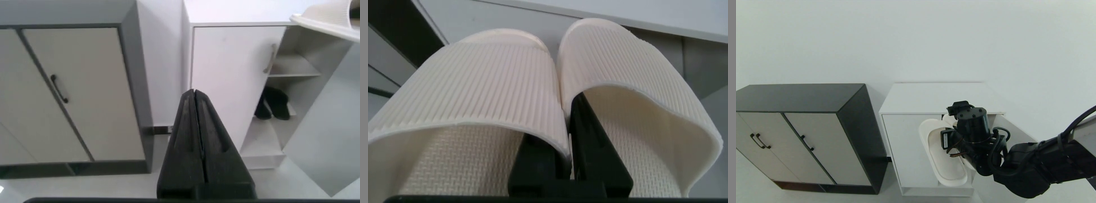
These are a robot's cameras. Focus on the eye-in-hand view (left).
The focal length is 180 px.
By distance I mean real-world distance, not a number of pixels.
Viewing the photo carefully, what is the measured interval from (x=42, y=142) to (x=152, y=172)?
0.56m

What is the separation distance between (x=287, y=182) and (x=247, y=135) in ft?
1.11

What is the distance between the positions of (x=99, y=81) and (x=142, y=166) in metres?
0.59

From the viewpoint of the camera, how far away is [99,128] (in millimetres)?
774

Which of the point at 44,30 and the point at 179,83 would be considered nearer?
the point at 44,30

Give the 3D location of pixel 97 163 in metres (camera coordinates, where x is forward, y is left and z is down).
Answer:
(0.996, 0.436, 0.315)

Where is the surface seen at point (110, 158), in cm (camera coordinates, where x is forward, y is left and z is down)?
(93.2, 33.7, 26.9)

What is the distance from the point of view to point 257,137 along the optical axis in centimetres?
107.3

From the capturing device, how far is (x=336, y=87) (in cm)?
67.1

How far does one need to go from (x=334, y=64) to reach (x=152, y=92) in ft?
2.69

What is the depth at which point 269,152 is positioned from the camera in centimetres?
101.1

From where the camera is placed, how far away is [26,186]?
1024mm

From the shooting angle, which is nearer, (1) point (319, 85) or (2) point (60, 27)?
(2) point (60, 27)

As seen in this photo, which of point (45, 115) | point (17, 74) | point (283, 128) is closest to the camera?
point (17, 74)

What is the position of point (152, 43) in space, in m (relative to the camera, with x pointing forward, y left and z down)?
(0.856, 0.118, -0.280)

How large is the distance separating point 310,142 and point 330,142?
86 mm

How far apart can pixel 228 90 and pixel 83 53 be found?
483 millimetres

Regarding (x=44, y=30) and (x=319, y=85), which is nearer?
(x=44, y=30)

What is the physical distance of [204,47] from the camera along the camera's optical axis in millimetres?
543

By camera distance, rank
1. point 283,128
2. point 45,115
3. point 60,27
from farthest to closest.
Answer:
point 283,128 → point 45,115 → point 60,27

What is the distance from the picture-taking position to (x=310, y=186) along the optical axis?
3.359ft

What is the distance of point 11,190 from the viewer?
1.01m

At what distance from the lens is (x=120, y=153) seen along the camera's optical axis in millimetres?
906
